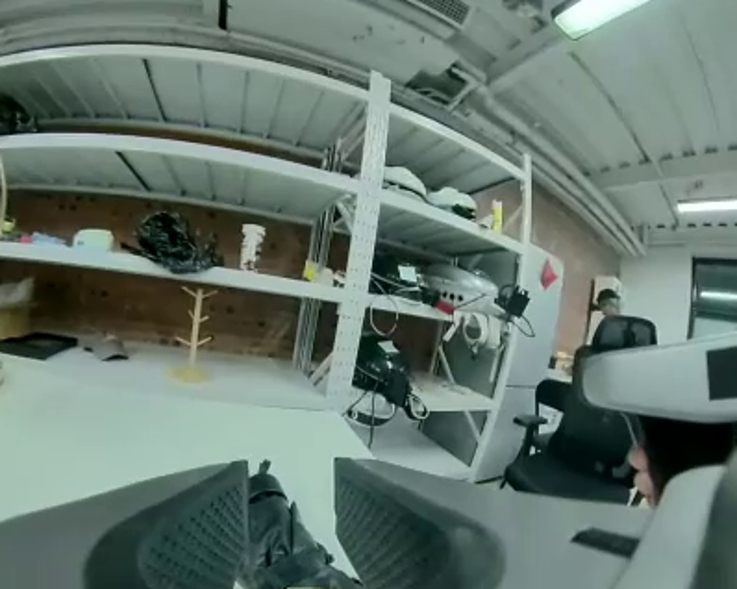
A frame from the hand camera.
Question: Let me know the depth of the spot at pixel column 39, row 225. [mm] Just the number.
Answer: 860

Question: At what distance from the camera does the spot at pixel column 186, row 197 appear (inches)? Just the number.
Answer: 48.9

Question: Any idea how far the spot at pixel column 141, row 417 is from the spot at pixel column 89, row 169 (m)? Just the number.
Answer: 1.239

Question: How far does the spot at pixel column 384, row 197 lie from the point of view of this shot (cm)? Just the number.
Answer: 112.8

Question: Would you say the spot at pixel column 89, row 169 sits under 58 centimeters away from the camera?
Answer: No

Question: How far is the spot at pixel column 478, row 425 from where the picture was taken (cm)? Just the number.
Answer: 153.9

